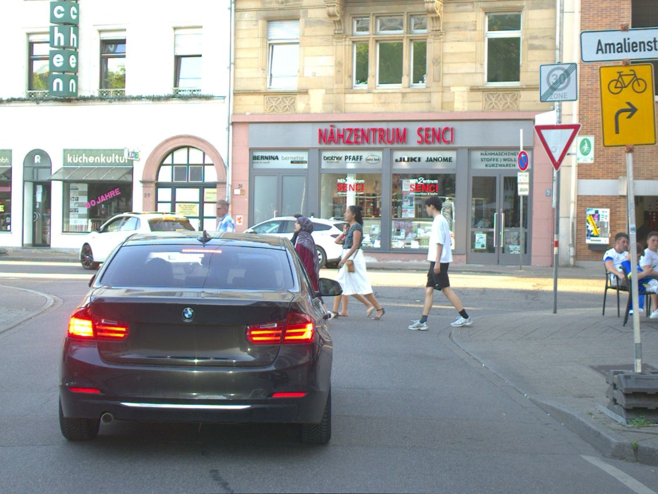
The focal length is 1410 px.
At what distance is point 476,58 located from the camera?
141ft

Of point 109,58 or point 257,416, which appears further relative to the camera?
point 109,58

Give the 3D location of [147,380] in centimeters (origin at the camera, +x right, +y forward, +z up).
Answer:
(-109, 846, -80)

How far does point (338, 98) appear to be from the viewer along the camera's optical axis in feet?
146

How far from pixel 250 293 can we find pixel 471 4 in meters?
35.5

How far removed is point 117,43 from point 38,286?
20539 mm

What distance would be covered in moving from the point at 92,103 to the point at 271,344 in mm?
40302

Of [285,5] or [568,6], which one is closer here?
[568,6]

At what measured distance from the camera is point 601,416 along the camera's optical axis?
1100 centimetres

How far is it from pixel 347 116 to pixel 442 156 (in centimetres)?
334

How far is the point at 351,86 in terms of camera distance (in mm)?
44416

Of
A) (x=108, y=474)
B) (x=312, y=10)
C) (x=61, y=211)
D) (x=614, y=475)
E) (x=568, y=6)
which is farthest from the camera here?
(x=61, y=211)

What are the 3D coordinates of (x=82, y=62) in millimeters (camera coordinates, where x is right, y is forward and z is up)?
(-8211, 46854, 6102)

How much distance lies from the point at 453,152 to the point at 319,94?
15.7 feet

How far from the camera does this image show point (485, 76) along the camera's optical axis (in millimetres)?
42969

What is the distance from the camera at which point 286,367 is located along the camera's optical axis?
852cm

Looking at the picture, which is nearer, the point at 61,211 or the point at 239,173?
the point at 239,173

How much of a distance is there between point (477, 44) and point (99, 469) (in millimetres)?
35796

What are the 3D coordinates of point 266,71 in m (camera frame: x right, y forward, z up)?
(-2.02, 45.54, 5.64)

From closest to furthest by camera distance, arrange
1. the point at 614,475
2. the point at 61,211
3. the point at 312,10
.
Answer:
the point at 614,475
the point at 312,10
the point at 61,211

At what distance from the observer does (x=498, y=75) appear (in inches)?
1693

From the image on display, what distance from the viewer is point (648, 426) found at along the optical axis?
408 inches

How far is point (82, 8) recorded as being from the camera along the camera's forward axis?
4677 centimetres
